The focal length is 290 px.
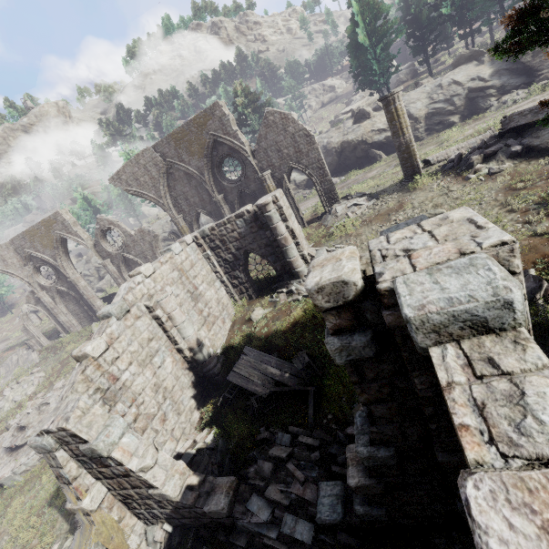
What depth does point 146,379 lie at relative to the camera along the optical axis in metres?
10.1

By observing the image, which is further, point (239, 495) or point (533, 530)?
point (239, 495)

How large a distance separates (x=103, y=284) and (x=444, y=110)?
45357 mm

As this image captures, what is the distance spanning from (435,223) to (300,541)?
7.38m

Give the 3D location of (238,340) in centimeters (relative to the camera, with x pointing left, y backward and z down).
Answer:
(172, -1410, 317)

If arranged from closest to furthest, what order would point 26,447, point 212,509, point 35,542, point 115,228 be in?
point 212,509
point 35,542
point 26,447
point 115,228

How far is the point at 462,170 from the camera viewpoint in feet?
47.9

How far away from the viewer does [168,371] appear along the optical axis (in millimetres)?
11044

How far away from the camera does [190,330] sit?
11897 millimetres

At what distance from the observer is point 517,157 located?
13.1 metres

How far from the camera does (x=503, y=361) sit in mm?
1896

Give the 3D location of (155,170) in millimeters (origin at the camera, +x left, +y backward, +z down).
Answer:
(8656, -21197, -7529)

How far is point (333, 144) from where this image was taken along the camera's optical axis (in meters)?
29.6

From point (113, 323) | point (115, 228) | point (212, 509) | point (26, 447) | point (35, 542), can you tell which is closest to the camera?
point (212, 509)

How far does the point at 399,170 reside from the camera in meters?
20.8

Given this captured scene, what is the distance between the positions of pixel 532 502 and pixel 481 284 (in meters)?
1.25

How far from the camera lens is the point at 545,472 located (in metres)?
1.38

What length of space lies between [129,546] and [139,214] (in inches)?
2783

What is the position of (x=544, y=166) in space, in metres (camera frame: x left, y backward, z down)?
(-11.18, -11.95, -4.48)

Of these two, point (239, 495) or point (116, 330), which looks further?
point (116, 330)

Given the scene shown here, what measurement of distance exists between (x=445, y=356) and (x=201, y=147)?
20.6 m

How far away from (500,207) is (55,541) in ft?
69.0

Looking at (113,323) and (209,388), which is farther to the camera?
(209,388)
